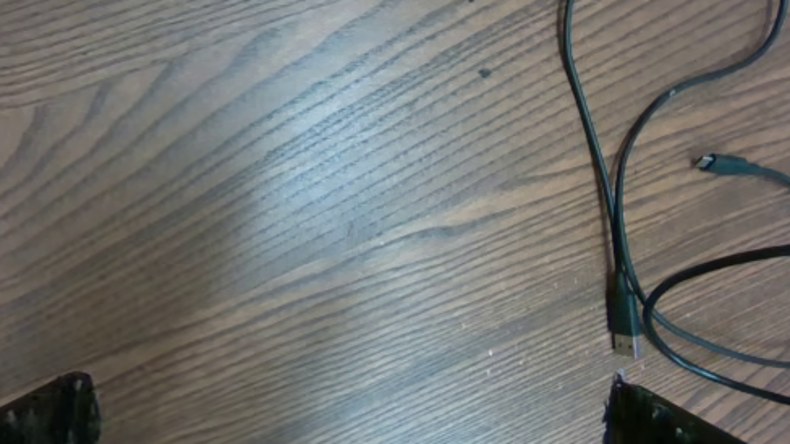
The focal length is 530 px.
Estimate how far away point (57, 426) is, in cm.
8.2
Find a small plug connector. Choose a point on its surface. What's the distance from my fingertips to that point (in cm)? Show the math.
Where the fingertips would meet: at (355, 406), depth ~ 9.5 cm
Small plug connector: at (622, 302), depth ~ 30.0 cm
Forward = object depth - fingertip depth = 30.0 - 9.5 = 20.5 cm
Right of the fingertips ~ 15.1 cm
Down from the fingertips ~ 1.3 cm
Total distance = sqrt(forward**2 + right**2 + down**2) = sqrt(20.5**2 + 15.1**2 + 1.3**2) = 25.5 cm
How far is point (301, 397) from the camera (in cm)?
27.4
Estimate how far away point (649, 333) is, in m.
0.310
